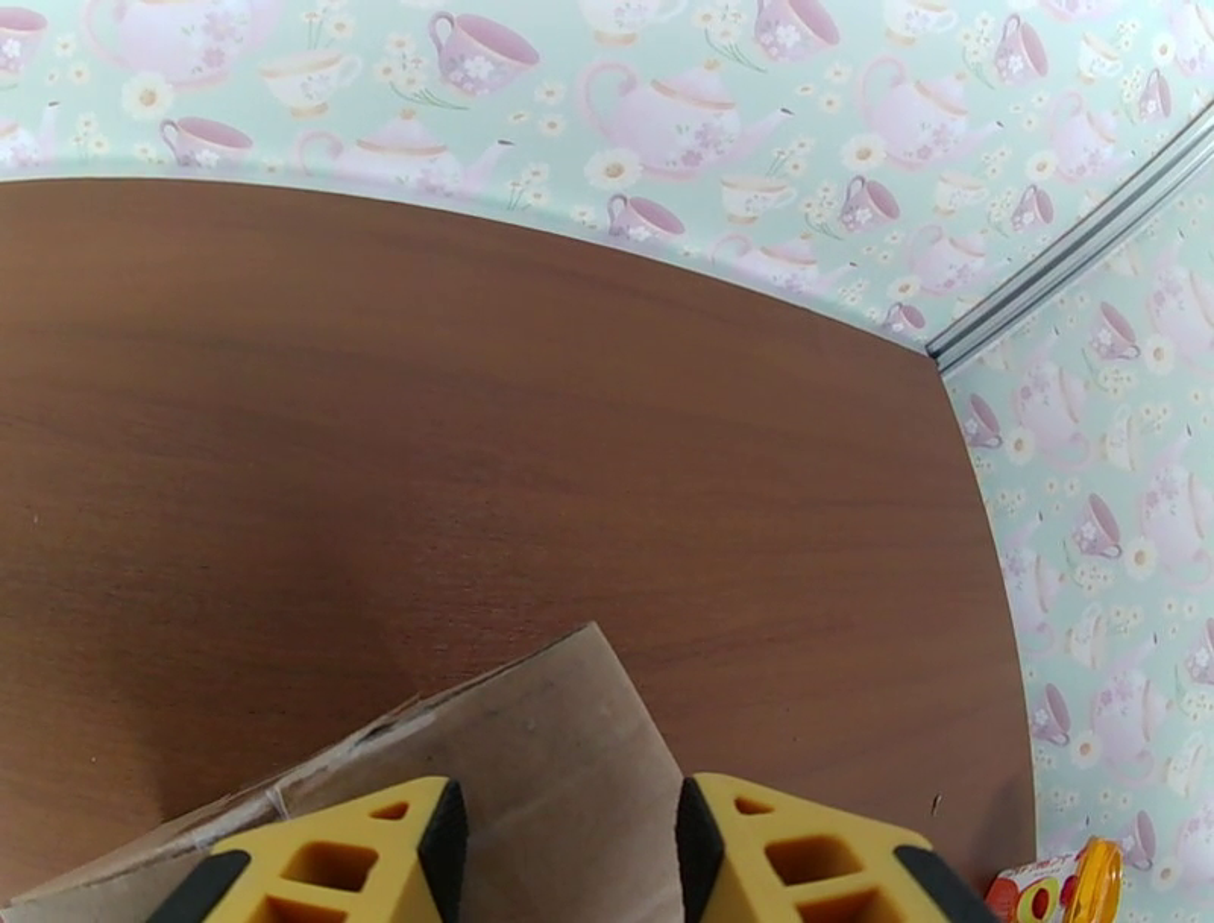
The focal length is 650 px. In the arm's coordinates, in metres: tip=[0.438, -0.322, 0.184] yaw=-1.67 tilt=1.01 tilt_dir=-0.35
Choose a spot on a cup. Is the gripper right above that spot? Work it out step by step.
Cup: at (483, 55)
Spot straight below the gripper: (420, 783)
Error right in the image ≈ -0.031 m, after correcting for the viewing angle (in raw pixels, the point is right of the landing spot)
Error up in the image ≈ 0.361 m
Image right, in the arm's axes = (cos(yaw), sin(yaw)) = (cos(-1.67), sin(-1.67)) = (-0.099, -0.995)
Image up, in the arm's axes = (-sin(yaw), cos(yaw)) = (0.995, -0.099)
Move = error right × image right + error up × image up = -0.031 × (-0.099, -0.995) + 0.361 × (0.995, -0.099) = (0.362, -0.005) m
Target = tip + move = (0.438, -0.322) + (0.362, -0.005) = (0.800, -0.327) m
Length of the move = √(0.362² + (-0.005)²) = 0.362 m
Lined up (within 0.02 m)? 0.362 ≥ 0.02, so no
